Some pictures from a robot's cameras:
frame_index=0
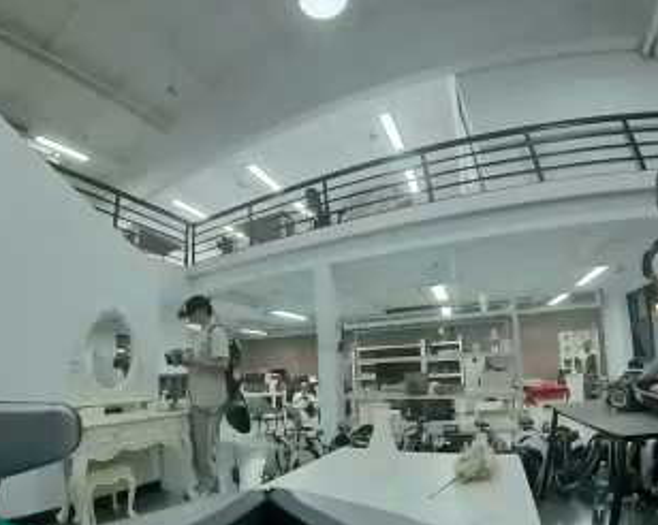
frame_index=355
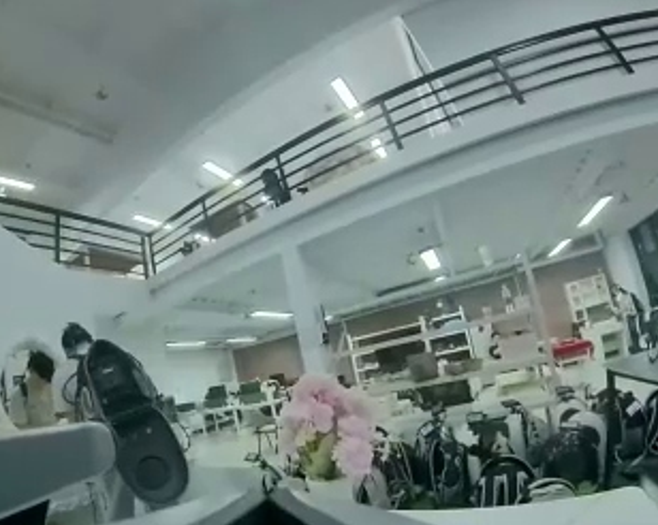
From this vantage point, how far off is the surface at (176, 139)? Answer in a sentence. I'd say 4.72 meters.
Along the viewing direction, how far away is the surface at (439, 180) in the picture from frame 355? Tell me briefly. About 2.88 meters from the camera.
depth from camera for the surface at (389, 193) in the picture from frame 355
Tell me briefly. About 3.04 meters.
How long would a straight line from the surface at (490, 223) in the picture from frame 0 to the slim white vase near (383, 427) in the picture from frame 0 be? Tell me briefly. ~3.01 meters
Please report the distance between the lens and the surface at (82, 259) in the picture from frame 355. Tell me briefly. Roughly 3.87 meters.
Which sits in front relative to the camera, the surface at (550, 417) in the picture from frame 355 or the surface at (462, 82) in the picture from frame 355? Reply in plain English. The surface at (550, 417) in the picture from frame 355, by the look of it.
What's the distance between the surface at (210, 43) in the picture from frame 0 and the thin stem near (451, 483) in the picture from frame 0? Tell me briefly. 5.61 meters or so.
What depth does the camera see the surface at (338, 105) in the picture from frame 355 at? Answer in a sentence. It's 5.80 meters away.
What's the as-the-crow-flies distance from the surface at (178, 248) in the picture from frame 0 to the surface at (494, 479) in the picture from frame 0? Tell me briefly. About 5.49 meters.
